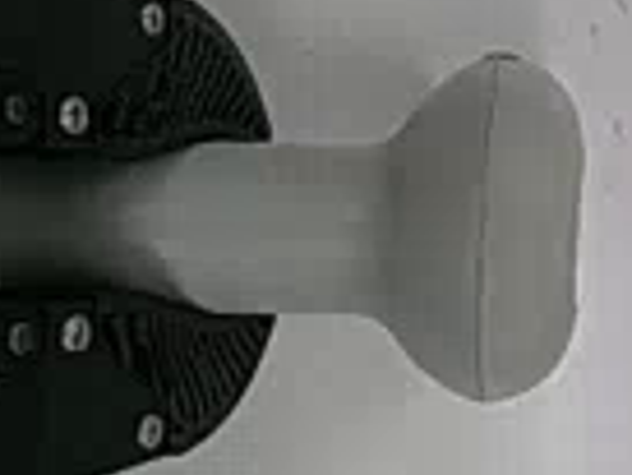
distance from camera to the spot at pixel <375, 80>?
25.1 cm
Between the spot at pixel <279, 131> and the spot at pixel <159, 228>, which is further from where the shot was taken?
the spot at pixel <279, 131>
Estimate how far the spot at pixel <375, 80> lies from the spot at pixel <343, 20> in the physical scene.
1.6 cm
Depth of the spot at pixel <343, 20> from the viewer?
24.6 cm
